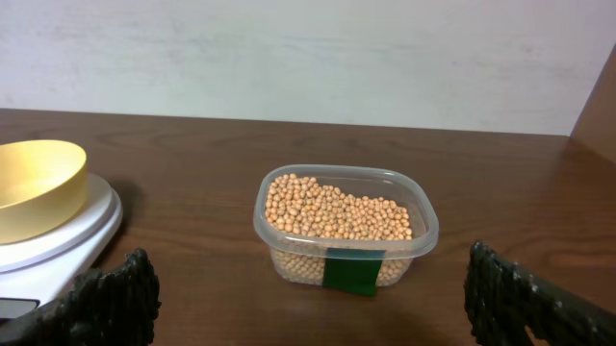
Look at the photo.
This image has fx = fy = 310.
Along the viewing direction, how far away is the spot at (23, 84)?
around 56 centimeters

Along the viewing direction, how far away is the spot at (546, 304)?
around 7 centimeters

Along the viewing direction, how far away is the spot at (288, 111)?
around 62 centimeters

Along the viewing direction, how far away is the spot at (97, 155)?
around 47 centimeters

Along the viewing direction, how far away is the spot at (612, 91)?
around 60 centimeters

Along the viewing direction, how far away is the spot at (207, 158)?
around 48 centimeters

